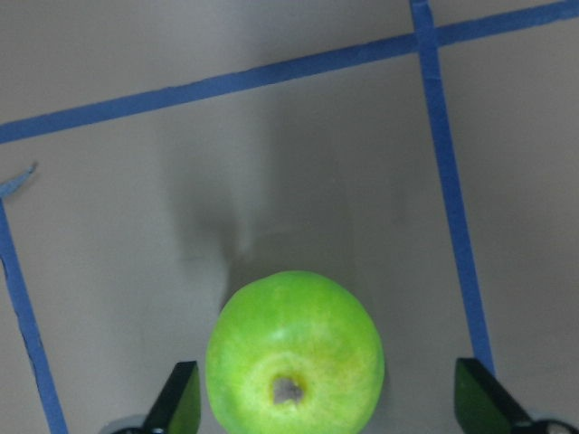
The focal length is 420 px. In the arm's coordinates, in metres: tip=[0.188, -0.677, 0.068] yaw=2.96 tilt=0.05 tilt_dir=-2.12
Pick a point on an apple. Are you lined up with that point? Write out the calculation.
Apple: at (294, 362)
Spot straight below the gripper: (324, 367)
Error right in the image ≈ -0.012 m
Error up in the image ≈ 0.002 m
Image right, in the arm's axes = (cos(yaw), sin(yaw)) = (cos(2.96), sin(2.96)) = (-0.984, 0.181)
Image up, in the arm's axes = (-sin(yaw), cos(yaw)) = (-0.181, -0.984)
Move = error right · image right + error up · image up = -0.012 · (-0.984, 0.181) + 0.002 · (-0.181, -0.984) = (0.011, -0.004) m
Goal = tip + move = (0.188, -0.677) + (0.011, -0.004) = (0.199, -0.681) m
Distance to move = √(0.011² + (-0.004)²) = 0.012 m
Lined up (within 0.02 m)? 0.012 < 0.02, so yes
